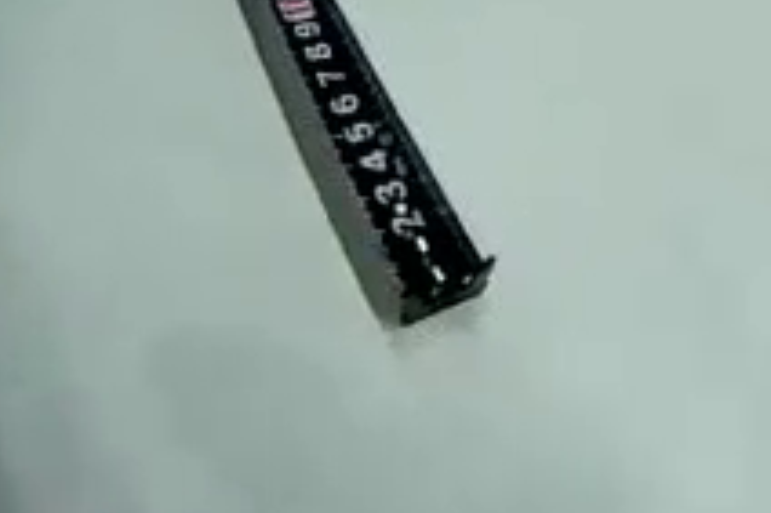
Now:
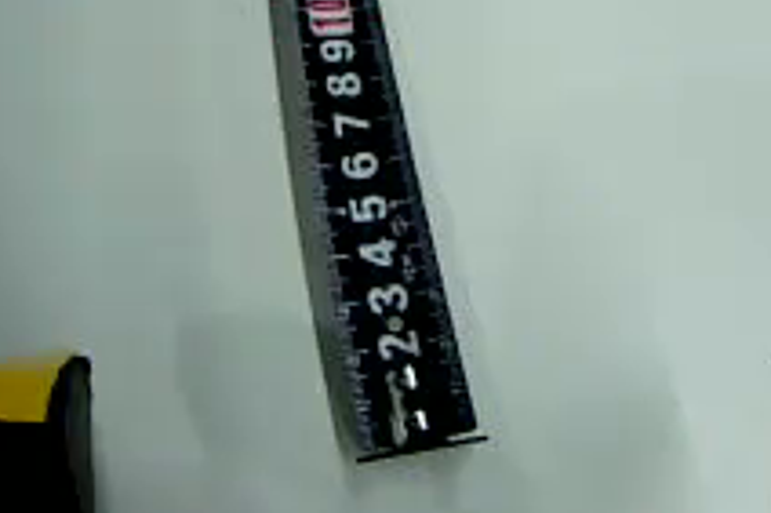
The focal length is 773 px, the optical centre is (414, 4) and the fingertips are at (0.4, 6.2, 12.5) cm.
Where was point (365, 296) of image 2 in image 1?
[372, 192]
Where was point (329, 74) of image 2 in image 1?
[305, 46]
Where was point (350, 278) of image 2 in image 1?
[359, 181]
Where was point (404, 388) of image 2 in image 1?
[420, 252]
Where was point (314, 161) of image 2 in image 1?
[311, 105]
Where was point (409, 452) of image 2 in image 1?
[437, 310]
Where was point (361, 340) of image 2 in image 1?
[378, 222]
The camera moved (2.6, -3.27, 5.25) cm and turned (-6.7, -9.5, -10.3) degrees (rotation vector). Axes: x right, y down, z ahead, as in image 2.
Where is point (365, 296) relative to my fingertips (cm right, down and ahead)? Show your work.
In image 1: (372, 192)
Lens distortion: small
With the camera's turn undone = (372, 192) rotated by (6.7, 9.5, 10.3) degrees = (475, 100)
Shift in y = 100 − 296 = -196 px
Pixels from centre = 100 − 4 = 96 px
Depth = (focal length × move down − pixels from centre × move ahead) / shift = (773 × (-3.27) − 96 × 5.25) / (-196) = (-2527.71 − 504) / (-196) = -3031.71 / (-196) = 15.5 cm
Right of the camera ≈ -1.0 cm
Down from the camera ≈ 6.2 cm
Offset = (right, down, depth) − fingertips = (-1.0, 6.2, 15.5) − (0.4, 6.2, 12.5) = (-1.4, 0.0, 3.0) cm
Would closing now pinch that exact spot? no
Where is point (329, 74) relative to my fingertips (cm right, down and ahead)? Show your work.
In image 1: (305, 46)
Lens distortion: small
With the camera's turn undone = (305, 46) rotated by (6.7, 9.5, 10.3) degrees = (436, -53)
Shift in y = -53 − 74 = -127 px
Pixels from centre = -53 − 4 = -57 px
Depth = (focal length × move down − pixels from centre × move ahead) / shift = (773 × (-3.27) − (-57) × 5.25) / (-127) = (-2527.71 − (-299.25)) / (-127) = -2228.46 / (-127) = 17.5 cm
Right of the camera = (x − centre x) × depth / focal length = (329 − 414) × 17.5 / 773 = -1.9 cm
Down from the camera = (y − centre y) × depth / focal length = (74 − 4) × 17.5 / 773 = 1.6 cm
Offset = (right, down, depth) − fingertips = (-1.9, 1.6, 17.5) − (0.4, 6.2, 12.5) = (-2.3, -4.6, 5.0) cm
Would closing now pinch that exact spot? no
